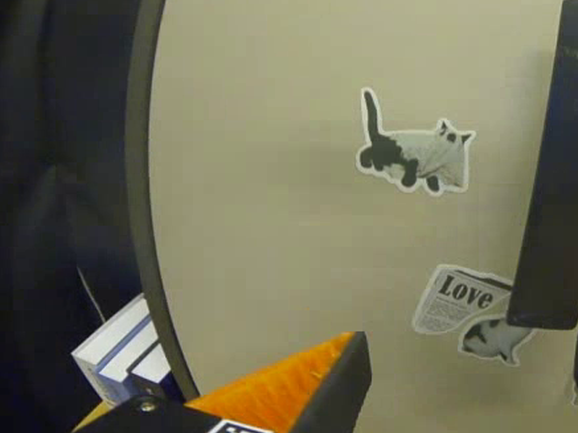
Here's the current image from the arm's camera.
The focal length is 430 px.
In camera coordinates, point [232, 110] has a depth of 19.9 cm.
Point [295, 425] has a depth from the camera of 10.4 cm.
Between point [520, 312] and point [195, 367], the lens is nearest to point [520, 312].
From where the picture was taken, point [533, 255] is about 13.7 cm away.
